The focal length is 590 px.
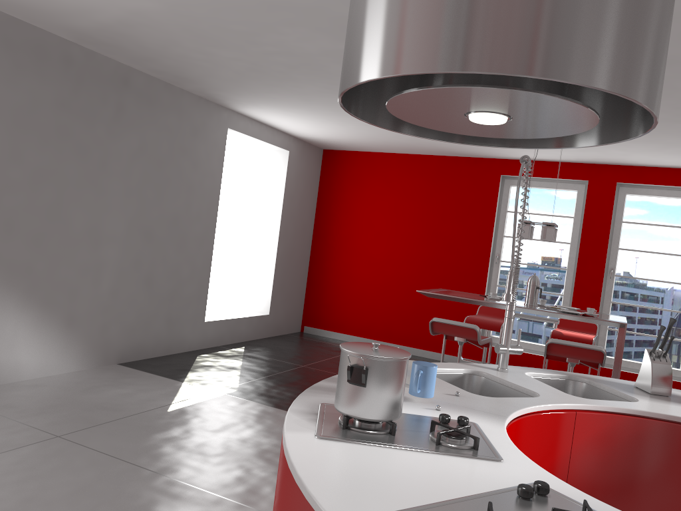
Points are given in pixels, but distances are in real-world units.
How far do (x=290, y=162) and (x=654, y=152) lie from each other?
4123mm

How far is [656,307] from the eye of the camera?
6.59m

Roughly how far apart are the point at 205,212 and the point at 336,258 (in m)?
2.47

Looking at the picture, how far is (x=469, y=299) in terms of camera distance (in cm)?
504

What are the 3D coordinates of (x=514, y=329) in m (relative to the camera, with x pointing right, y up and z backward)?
(2.14, -0.90, -7.24)

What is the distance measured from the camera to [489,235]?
7.28m

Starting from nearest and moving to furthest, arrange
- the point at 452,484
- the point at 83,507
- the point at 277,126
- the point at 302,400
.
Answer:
the point at 452,484 → the point at 302,400 → the point at 83,507 → the point at 277,126

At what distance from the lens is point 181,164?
18.8 feet

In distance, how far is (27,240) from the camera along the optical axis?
4.36 m

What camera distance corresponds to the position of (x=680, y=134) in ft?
16.3

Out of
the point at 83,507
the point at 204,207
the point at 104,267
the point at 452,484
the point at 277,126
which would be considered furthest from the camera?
the point at 277,126

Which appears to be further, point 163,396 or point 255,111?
point 255,111

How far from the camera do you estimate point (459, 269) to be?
7.43 m

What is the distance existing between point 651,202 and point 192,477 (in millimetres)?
5817

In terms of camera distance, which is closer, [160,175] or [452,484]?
[452,484]

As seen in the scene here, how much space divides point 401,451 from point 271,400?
3.54 metres

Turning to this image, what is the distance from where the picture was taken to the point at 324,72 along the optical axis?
4.47 m

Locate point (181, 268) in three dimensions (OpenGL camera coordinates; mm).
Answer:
(-1596, -131, -5936)

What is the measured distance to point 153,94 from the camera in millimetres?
5300

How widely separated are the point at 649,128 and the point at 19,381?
461 centimetres

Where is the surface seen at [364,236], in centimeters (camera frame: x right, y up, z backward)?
(33, 26, -800)

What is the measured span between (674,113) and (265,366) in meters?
4.21

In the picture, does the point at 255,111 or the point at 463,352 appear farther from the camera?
the point at 463,352
